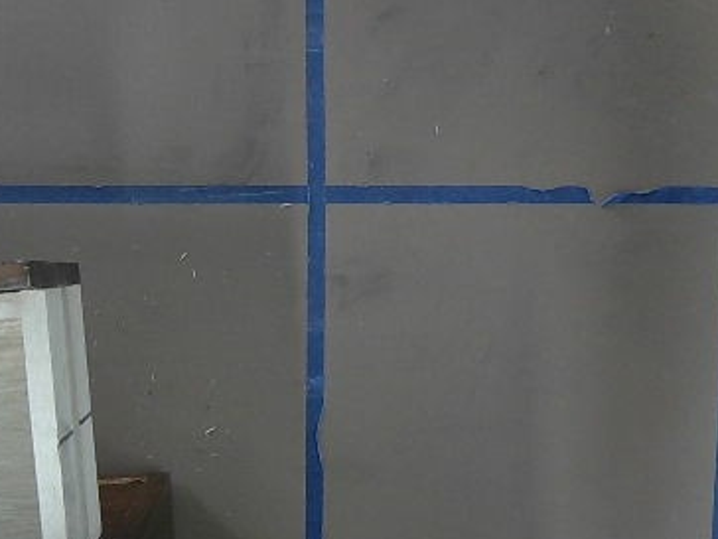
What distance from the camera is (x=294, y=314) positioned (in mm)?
506

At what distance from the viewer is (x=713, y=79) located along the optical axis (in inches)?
20.70

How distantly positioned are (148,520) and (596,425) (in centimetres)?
26.0

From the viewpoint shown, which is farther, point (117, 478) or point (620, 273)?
point (620, 273)

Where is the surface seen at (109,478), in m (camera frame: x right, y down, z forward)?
(-0.137, 0.115, 0.492)

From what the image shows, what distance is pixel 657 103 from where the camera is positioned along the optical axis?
0.523 metres

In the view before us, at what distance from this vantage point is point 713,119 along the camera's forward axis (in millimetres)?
527

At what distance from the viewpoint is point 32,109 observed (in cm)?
48.8

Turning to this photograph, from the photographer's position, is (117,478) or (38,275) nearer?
(38,275)

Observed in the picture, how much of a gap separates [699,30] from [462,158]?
14.9cm

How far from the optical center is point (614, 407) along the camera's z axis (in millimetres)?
527

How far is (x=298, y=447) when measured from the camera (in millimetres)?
508

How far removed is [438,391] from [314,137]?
15.7 centimetres

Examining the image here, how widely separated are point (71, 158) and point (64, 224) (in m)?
0.035

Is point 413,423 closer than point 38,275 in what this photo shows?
No

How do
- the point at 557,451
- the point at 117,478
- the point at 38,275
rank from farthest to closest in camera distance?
the point at 557,451 → the point at 117,478 → the point at 38,275

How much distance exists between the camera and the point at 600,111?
52.0 cm

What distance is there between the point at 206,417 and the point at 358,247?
0.415ft

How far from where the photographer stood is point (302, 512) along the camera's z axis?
1.673 feet

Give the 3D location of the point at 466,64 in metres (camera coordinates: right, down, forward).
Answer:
(0.058, -0.111, 0.511)

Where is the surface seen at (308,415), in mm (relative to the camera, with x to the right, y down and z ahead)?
(-28, 82, 508)

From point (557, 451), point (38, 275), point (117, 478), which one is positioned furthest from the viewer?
point (557, 451)

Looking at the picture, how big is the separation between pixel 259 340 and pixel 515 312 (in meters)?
0.145
